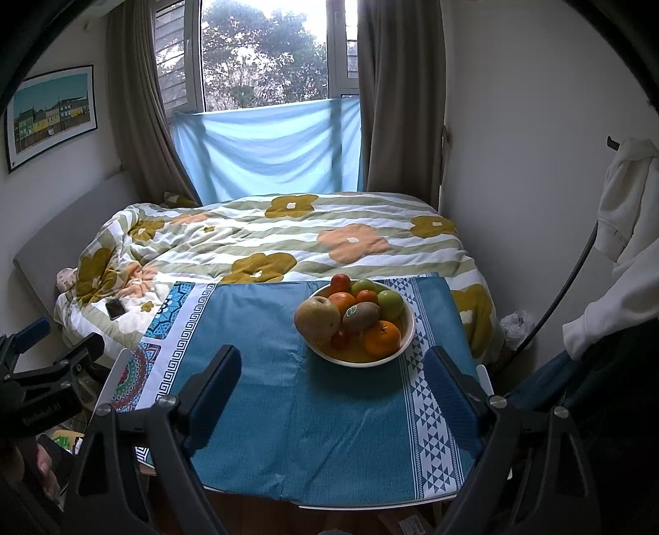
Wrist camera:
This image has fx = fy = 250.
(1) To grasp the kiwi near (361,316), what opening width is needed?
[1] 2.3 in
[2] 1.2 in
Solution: 1
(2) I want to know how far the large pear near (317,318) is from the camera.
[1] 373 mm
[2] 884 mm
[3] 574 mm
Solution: 1
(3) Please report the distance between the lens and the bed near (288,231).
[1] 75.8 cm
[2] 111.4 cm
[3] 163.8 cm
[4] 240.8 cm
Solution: 2
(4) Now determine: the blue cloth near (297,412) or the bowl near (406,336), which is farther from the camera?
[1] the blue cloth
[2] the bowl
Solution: 2
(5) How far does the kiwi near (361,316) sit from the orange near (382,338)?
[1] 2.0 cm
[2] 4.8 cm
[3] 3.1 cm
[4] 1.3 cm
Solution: 2
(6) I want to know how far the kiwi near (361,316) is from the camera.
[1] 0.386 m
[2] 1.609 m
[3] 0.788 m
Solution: 1
